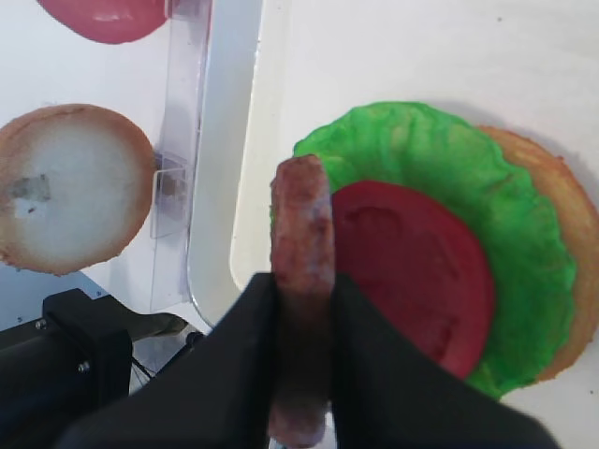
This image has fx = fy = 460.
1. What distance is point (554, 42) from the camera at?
roughly 0.151 metres
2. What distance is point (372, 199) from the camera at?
roughly 0.168 metres
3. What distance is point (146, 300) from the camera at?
roughly 0.331 metres
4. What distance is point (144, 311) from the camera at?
roughly 0.334 metres
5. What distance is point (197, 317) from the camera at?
roughly 0.293 metres
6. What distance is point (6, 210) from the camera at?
roughly 0.216 metres
